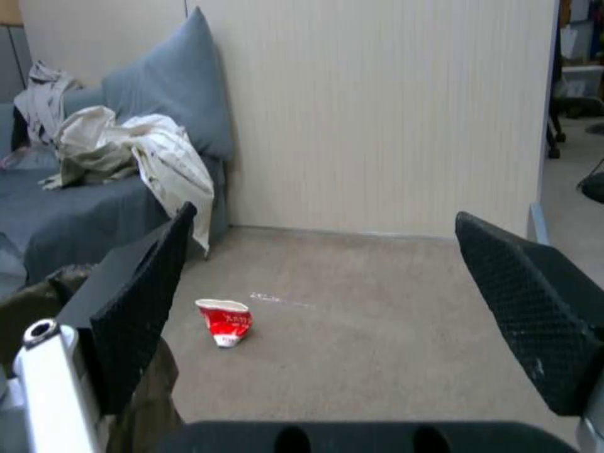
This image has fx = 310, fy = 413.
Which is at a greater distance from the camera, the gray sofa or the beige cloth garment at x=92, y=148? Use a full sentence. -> Comparing the beige cloth garment at x=92, y=148 and the gray sofa, the more distant object is the beige cloth garment.
